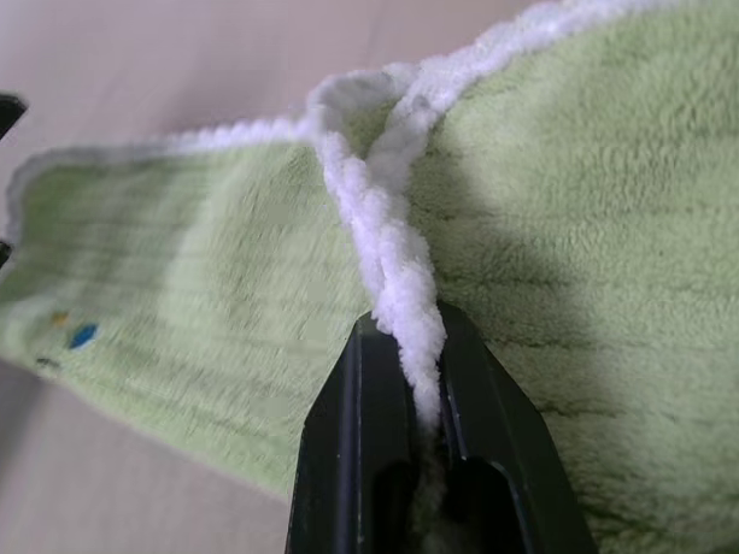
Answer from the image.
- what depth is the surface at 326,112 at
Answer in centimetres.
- That's 11.2 centimetres.
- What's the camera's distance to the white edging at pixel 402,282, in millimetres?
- Estimated at 79 millimetres.
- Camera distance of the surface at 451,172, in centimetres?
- Roughly 10.3 centimetres.
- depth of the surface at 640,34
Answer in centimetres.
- Somewhere near 8.7 centimetres.
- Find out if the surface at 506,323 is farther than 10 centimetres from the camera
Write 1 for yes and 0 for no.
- 0
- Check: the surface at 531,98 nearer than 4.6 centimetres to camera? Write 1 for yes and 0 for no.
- 0
